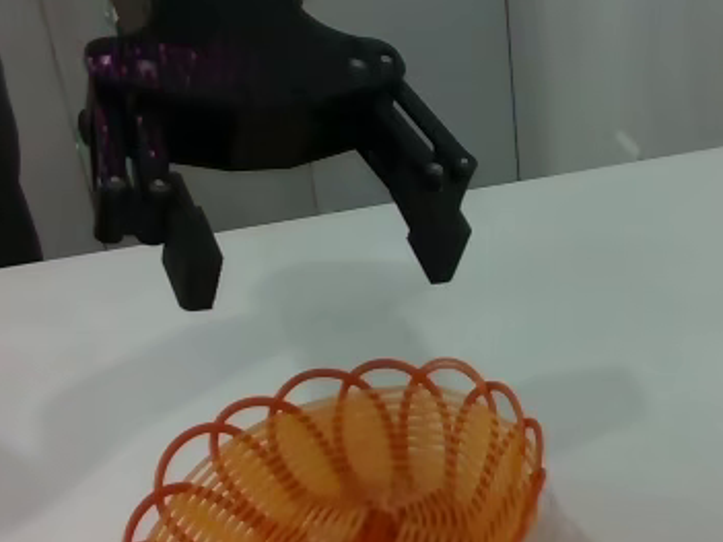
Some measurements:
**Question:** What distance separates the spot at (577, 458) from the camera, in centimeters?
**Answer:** 52.0 cm

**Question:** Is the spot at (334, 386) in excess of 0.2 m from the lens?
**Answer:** Yep

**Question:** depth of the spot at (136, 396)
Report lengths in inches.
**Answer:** 23.6 in

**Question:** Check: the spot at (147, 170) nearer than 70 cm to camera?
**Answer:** Yep

